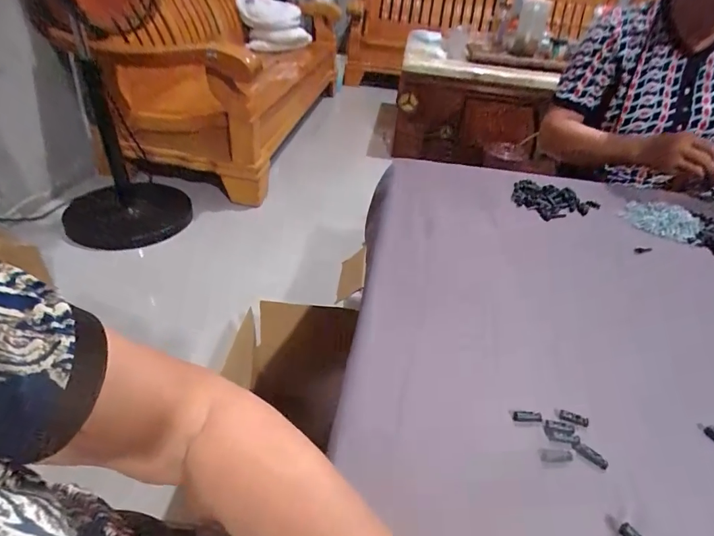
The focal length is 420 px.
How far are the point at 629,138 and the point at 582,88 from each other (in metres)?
0.163

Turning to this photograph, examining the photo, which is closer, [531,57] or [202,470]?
[202,470]

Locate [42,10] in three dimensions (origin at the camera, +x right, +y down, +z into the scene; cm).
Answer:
(-84.3, -69.0, 112.2)

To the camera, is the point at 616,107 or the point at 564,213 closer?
the point at 564,213

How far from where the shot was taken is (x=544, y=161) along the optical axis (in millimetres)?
1129

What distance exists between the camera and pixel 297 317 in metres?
0.833

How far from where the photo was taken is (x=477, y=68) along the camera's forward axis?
211.3 centimetres

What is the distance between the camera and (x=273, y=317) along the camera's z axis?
842 millimetres

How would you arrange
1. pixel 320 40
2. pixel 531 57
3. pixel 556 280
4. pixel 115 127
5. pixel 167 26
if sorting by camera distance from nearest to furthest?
pixel 556 280, pixel 115 127, pixel 167 26, pixel 531 57, pixel 320 40

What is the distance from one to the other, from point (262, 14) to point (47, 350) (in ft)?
8.580

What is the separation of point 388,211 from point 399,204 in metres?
0.037

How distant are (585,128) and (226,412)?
1077 millimetres

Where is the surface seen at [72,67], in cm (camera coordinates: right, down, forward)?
(-89.9, -63.1, 132.1)

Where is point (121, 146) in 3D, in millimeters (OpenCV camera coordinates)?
(-852, -440, 1515)

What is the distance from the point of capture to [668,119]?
0.939m

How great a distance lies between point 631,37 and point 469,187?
525mm

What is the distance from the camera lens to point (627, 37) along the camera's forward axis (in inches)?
37.07

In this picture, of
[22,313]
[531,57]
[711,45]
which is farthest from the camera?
[531,57]

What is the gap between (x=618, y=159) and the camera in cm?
101.5

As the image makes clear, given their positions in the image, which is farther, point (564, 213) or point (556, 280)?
point (564, 213)

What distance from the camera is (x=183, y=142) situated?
1613mm

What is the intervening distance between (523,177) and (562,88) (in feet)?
1.321

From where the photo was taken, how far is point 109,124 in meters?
1.424
